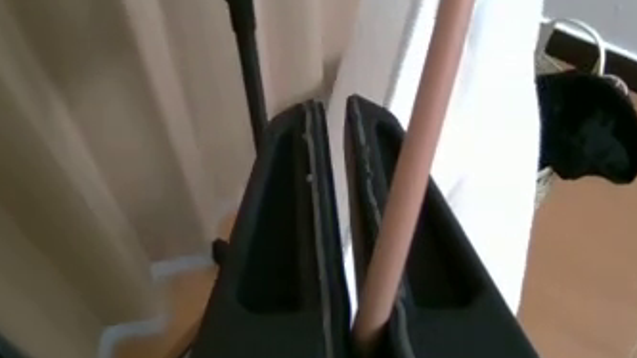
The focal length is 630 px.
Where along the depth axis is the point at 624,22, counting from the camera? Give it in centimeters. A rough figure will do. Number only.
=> 134
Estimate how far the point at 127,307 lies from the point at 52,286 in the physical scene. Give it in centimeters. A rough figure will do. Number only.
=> 20
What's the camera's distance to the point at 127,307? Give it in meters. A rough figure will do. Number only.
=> 1.16
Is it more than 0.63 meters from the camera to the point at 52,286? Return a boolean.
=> true
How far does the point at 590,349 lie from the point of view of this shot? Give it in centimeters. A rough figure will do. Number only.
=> 115
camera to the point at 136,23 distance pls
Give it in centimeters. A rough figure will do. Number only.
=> 82
